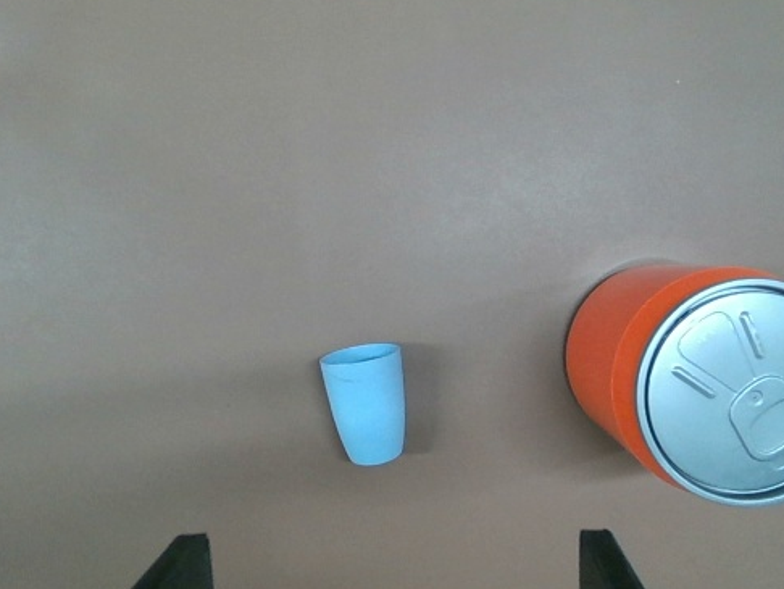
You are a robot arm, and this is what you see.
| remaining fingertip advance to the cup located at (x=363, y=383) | 42 centimeters |
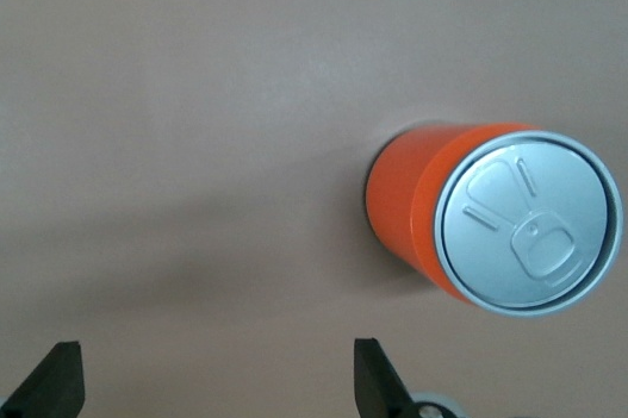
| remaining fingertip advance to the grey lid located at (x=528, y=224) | 24 centimeters |
